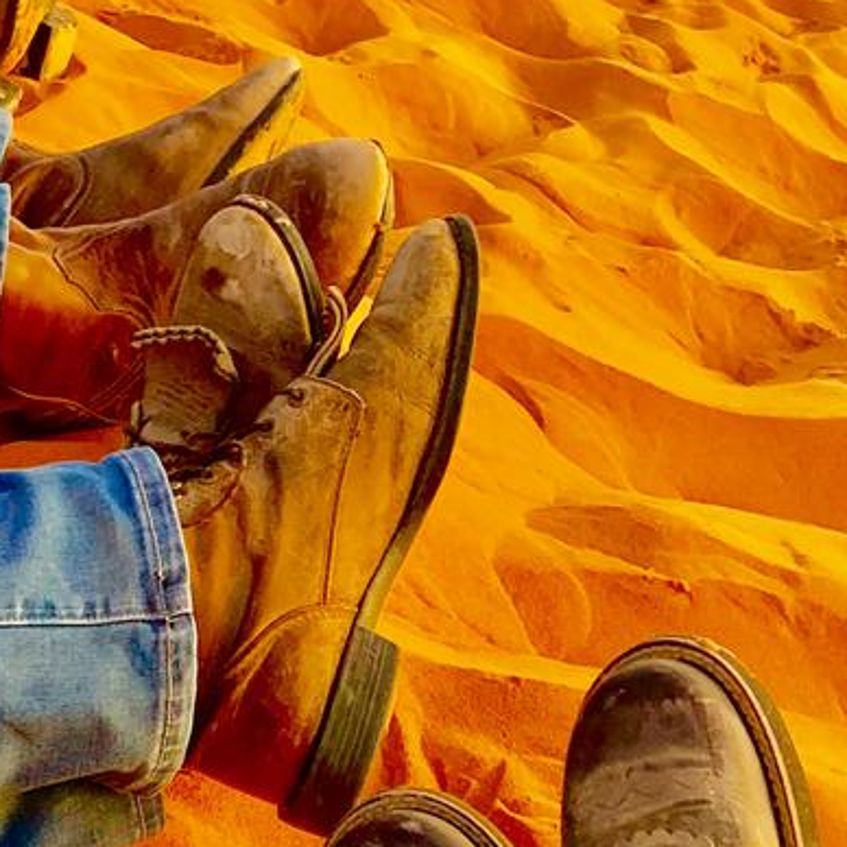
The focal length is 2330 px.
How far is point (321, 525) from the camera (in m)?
1.043
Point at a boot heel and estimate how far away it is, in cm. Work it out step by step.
Location: (346, 734)
Edges: (308, 828), (383, 638)
Size in pixels = √((383 − 308)² + (828 − 638)²) = 204 px
True size ≈ 9.1 cm
Depth = focal length × true size / size in pixels = 2330 × 9.1 / 204 = 103.9 cm
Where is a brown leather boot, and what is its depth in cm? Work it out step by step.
Location: (324, 540)
Edges: (245, 789), (426, 225)
Size in pixels = √((426 − 245)² + (789 − 225)²) = 592 px
True size ≈ 26.4 cm
Depth = focal length × true size / size in pixels = 2330 × 26.4 / 592 = 103.9 cm
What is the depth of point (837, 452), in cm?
138.7
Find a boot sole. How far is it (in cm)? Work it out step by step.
Location: (365, 647)
Edges: (315, 830), (472, 228)
Size in pixels = √((472 − 315)² + (830 − 228)²) = 622 px
True size ≈ 27.8 cm
Depth = focal length × true size / size in pixels = 2330 × 27.8 / 622 = 104.1 cm
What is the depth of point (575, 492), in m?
1.325
